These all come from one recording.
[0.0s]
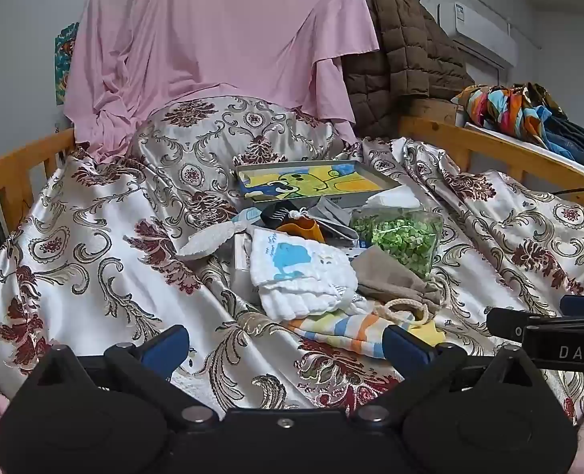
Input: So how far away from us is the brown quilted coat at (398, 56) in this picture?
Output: 82.1 cm
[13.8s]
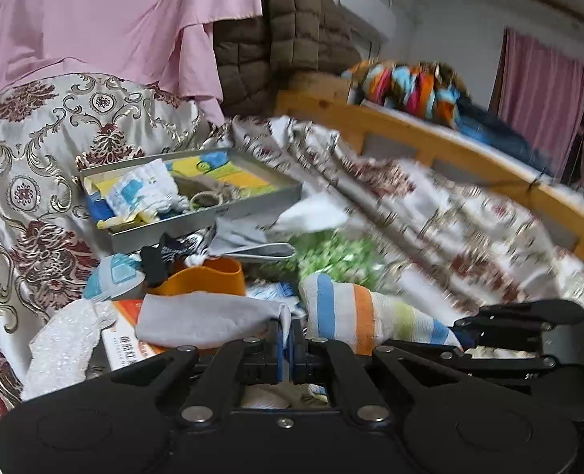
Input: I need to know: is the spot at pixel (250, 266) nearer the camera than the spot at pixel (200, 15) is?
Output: yes
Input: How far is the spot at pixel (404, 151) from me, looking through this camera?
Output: 65.7 cm
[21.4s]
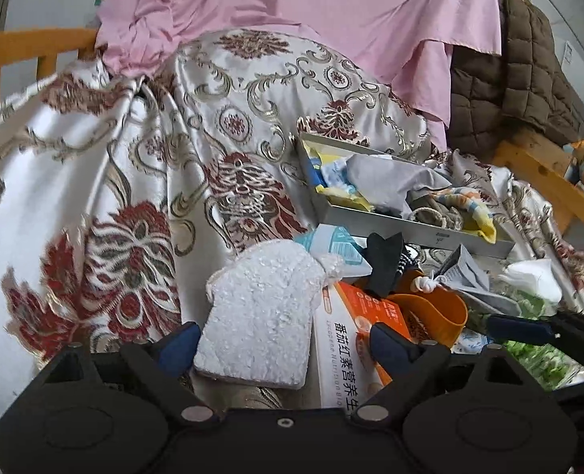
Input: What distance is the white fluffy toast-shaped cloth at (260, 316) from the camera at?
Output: 14.0 cm
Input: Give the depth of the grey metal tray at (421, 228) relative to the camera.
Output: 34.7 cm
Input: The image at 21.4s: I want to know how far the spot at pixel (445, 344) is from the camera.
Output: 18.6 cm
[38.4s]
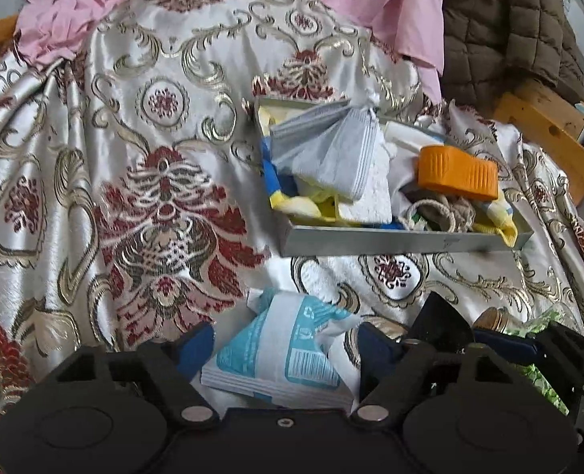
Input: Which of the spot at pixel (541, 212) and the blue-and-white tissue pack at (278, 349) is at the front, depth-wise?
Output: the blue-and-white tissue pack at (278, 349)
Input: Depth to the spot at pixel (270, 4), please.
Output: 39.2 cm
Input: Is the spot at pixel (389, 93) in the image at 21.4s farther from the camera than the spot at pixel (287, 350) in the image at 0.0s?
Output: yes
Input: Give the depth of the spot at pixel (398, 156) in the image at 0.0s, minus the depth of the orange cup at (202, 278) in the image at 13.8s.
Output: 56.4 cm
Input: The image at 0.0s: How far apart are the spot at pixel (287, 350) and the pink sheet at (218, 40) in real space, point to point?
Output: 119.3 cm
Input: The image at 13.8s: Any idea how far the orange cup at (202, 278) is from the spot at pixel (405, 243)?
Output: 31.8 cm
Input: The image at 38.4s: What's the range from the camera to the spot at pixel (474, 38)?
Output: 51.4 cm
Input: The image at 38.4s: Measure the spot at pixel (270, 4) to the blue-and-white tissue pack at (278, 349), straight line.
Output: 51.9 cm
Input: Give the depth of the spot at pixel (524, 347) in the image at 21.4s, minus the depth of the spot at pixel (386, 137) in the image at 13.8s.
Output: -48.0 cm
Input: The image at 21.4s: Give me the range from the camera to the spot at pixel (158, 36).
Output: 57.0 cm
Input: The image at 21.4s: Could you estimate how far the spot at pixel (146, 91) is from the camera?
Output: 34.9 cm
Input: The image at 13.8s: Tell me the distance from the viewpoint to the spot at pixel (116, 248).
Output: 32.2 cm
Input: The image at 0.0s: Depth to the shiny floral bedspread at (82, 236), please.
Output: 29.8 cm
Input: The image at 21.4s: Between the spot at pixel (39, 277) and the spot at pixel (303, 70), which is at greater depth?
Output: the spot at pixel (303, 70)
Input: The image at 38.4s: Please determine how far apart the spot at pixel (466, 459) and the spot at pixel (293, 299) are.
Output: 11.4 cm
